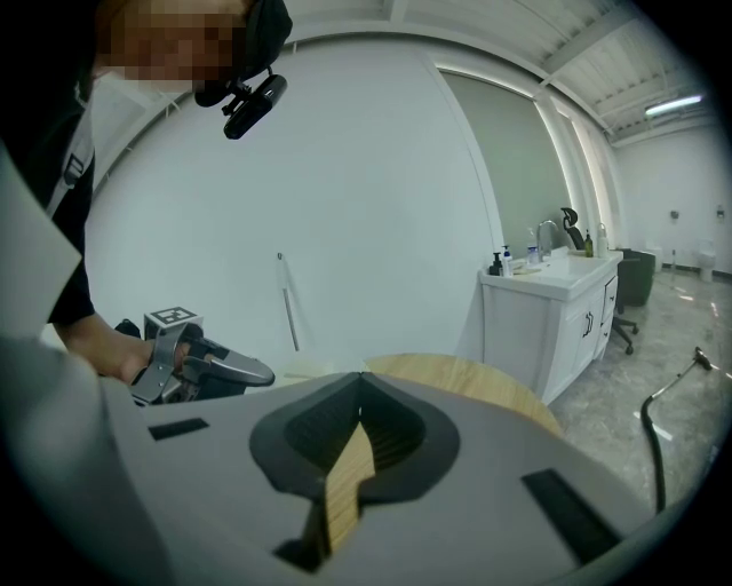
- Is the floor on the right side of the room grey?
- Yes, the floor there is grey.
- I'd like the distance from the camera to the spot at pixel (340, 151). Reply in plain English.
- Around 73.4 cm.
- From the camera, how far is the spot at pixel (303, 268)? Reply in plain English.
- 79.3 cm or so.
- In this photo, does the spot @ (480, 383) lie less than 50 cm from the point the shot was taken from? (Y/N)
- Y
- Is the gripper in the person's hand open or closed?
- It looks closed.
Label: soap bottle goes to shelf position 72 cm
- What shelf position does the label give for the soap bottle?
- 72 cm
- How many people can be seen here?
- There is one person in view.
